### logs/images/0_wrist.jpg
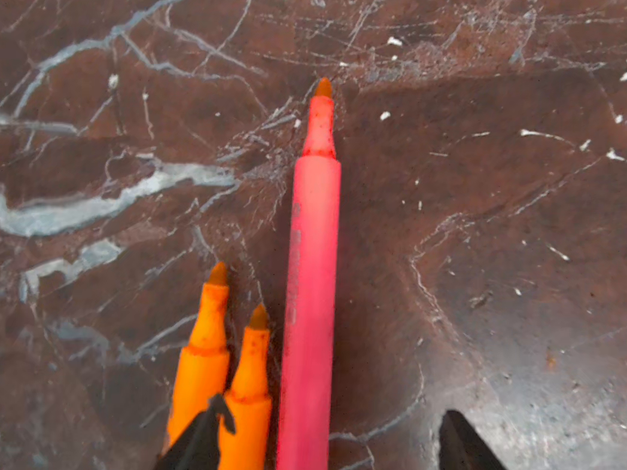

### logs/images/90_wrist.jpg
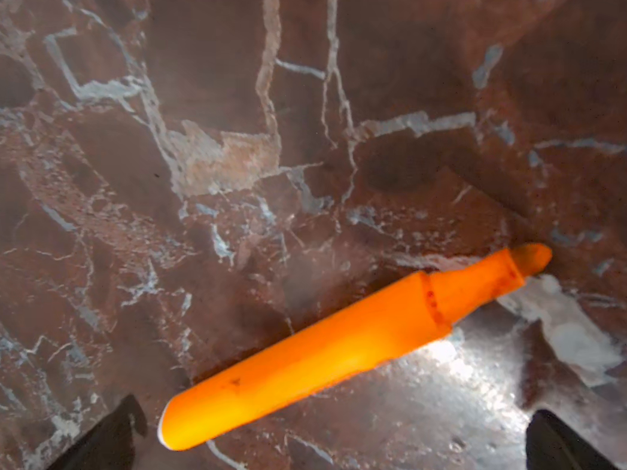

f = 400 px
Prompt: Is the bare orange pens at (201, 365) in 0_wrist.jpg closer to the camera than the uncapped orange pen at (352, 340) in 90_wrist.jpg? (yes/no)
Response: No.

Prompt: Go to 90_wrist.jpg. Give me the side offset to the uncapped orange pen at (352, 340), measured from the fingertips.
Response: Right by 7 mm.

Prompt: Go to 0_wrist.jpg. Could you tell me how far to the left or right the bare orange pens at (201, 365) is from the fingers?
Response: Left by 38 mm.

